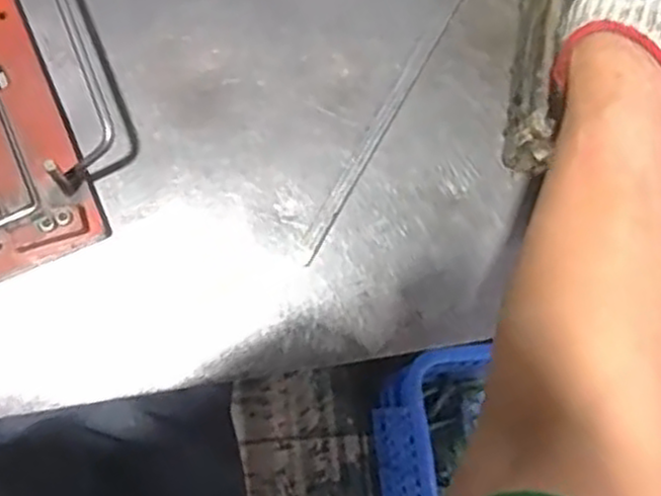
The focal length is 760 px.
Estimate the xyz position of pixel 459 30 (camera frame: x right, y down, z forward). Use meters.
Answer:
(0.083, -0.141, 0.492)

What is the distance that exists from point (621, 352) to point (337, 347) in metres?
0.205

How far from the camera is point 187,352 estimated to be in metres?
0.447

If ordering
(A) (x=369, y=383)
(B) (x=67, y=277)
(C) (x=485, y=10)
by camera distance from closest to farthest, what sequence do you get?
(B) (x=67, y=277) → (C) (x=485, y=10) → (A) (x=369, y=383)

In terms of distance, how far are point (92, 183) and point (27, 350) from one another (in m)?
0.103

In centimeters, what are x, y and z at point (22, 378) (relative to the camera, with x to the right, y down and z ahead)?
(-17.5, 7.4, 42.9)

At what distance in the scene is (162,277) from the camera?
1.483ft

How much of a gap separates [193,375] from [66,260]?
101 mm

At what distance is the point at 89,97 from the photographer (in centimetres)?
46.0

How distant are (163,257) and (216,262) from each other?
0.032 metres

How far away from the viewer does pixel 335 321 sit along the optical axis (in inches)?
17.80

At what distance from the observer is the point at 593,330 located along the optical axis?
0.910 feet

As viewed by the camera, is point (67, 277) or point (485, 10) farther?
point (485, 10)

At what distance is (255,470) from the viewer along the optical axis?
110.5 cm

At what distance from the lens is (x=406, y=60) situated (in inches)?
18.88

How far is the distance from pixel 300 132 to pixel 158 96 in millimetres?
92

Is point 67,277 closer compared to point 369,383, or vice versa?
point 67,277

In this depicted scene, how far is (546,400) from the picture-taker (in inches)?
10.87

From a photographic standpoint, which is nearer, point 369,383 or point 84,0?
point 84,0

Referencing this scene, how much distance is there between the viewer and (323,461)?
1107 millimetres

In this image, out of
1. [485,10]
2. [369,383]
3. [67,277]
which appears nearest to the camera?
[67,277]

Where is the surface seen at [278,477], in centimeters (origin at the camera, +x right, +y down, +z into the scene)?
(-7.5, 32.5, 110.6)

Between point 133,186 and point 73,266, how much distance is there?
5.9 centimetres
